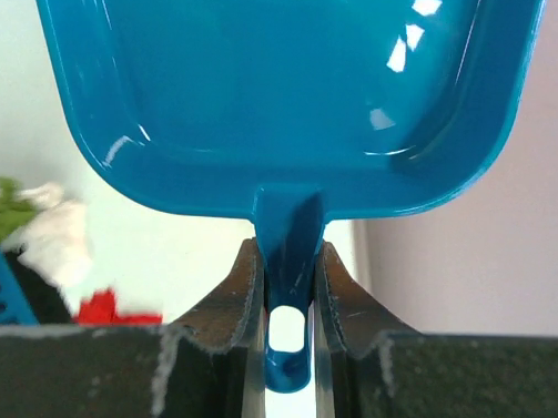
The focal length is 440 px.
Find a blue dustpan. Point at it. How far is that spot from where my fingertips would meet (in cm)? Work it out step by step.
Where the fingertips would meet: at (286, 242), depth ≈ 14.9 cm
Blue dustpan: at (290, 82), depth ≈ 13.0 cm
Forward = object depth - fingertip depth = 13.0 - 14.9 = -1.9 cm
Right of the fingertips ≈ 0.1 cm
Down from the fingertips ≈ -4.9 cm
Distance = sqrt(forward^2 + right^2 + down^2) = sqrt((-1.9)^2 + 0.1^2 + (-4.9)^2) = 5.3 cm
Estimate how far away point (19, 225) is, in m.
0.443
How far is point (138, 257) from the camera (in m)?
0.484
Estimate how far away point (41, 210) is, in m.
0.458
